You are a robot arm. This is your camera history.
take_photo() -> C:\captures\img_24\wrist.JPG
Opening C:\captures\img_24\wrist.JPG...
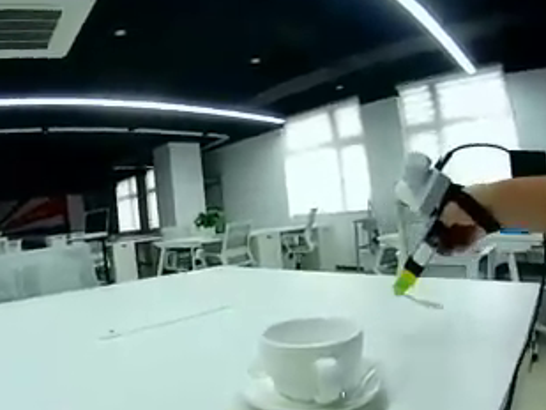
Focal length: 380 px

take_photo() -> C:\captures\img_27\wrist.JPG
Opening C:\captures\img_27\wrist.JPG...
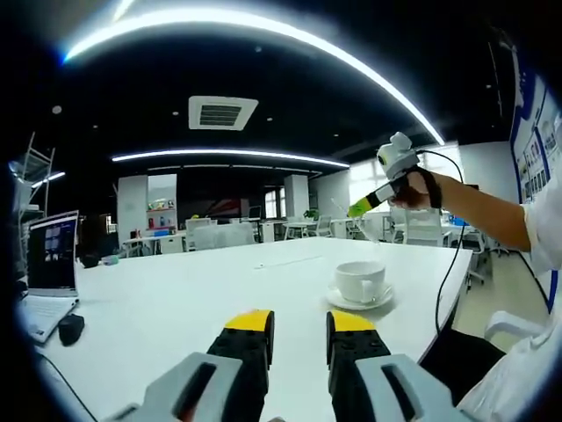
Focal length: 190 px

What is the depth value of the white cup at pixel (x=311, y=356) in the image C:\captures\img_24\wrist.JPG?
11.8 in.

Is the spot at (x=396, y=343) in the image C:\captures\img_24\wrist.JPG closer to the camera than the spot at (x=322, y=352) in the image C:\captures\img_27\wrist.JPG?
No.

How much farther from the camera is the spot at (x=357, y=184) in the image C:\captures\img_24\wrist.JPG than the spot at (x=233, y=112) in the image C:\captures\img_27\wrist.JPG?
137.7 in.

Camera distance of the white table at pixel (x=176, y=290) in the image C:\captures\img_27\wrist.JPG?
16.4 in.

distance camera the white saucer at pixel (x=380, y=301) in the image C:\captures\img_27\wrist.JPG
11.5 in.

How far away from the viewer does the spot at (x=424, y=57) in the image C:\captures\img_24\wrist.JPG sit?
162.5 in.

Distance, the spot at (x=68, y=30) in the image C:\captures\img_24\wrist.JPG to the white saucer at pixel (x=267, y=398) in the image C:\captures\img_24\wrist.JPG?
112.0 in.

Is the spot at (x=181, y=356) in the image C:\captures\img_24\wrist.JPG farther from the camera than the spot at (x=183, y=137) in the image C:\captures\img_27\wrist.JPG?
No.

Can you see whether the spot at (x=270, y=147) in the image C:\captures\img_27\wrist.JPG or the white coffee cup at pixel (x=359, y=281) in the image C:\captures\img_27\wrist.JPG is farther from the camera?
The spot at (x=270, y=147) in the image C:\captures\img_27\wrist.JPG.

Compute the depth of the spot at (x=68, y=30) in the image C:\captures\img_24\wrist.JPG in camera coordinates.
88.6 in.

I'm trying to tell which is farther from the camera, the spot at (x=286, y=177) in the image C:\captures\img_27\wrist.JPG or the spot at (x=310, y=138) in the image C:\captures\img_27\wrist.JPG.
The spot at (x=286, y=177) in the image C:\captures\img_27\wrist.JPG.

